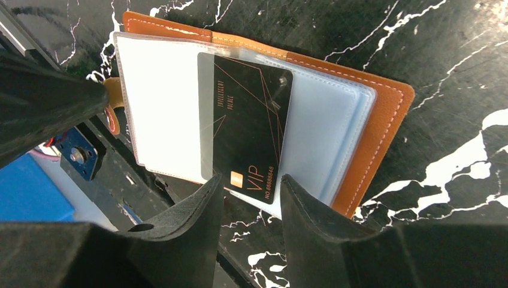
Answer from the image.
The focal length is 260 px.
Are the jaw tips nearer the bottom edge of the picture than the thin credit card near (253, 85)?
yes
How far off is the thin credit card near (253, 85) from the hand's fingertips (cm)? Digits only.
5.3
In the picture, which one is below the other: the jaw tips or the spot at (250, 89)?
the jaw tips
